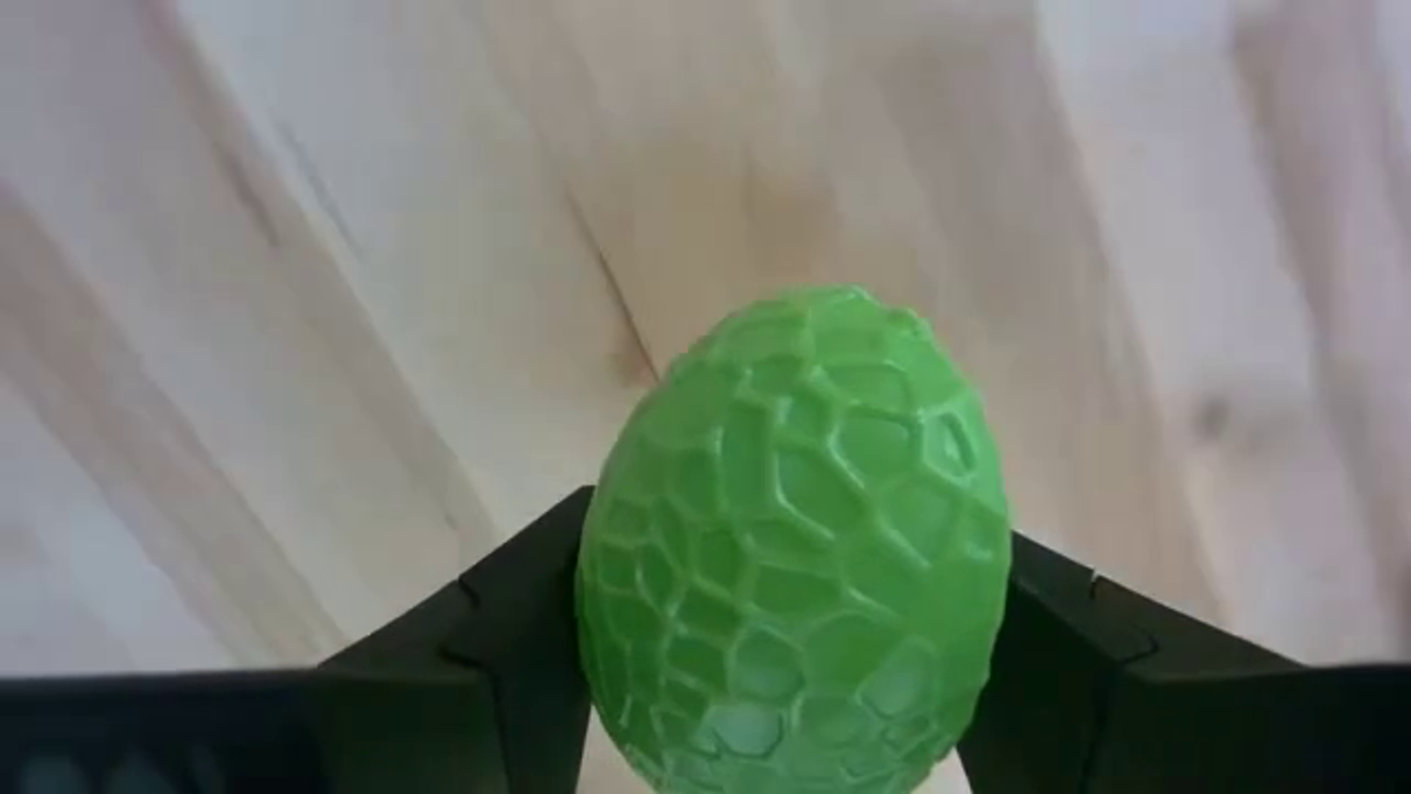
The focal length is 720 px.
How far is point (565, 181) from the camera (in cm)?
13.6
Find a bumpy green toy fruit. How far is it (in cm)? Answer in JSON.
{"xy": [796, 554], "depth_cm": 6.7}
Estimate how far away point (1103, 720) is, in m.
0.06
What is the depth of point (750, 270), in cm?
14.2
